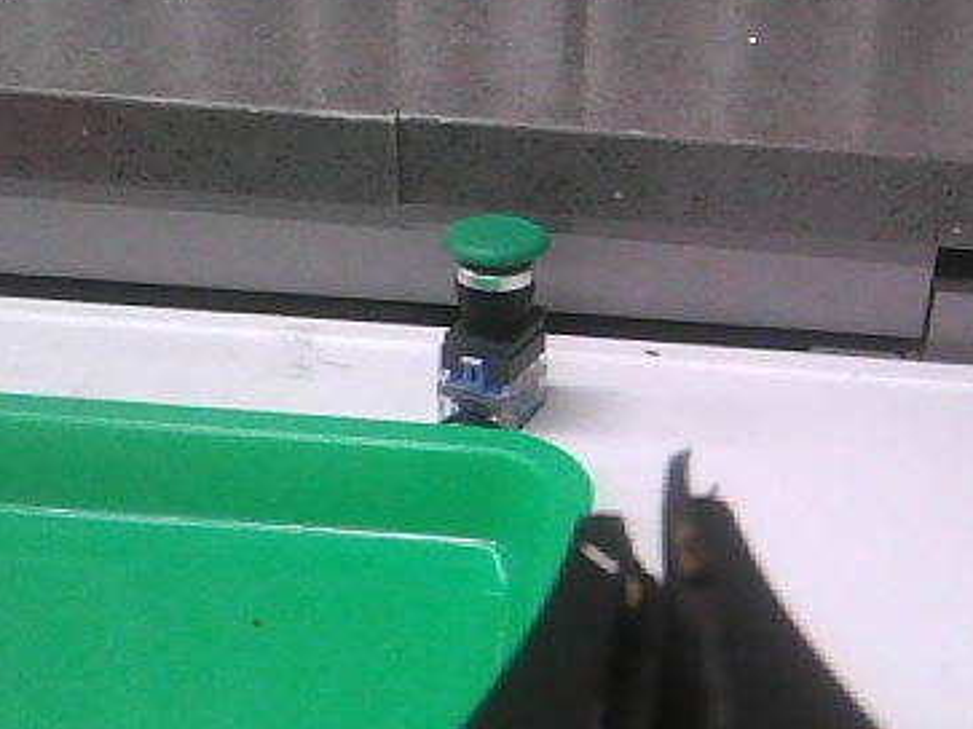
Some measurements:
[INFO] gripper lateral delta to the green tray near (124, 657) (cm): 14.5 to the left
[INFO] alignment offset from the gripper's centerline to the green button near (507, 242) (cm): 5.0 to the left; 9.0 down
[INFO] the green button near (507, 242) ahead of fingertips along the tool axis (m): 0.339
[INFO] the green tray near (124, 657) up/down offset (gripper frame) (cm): 16.4 down
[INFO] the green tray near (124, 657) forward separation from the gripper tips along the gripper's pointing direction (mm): 206
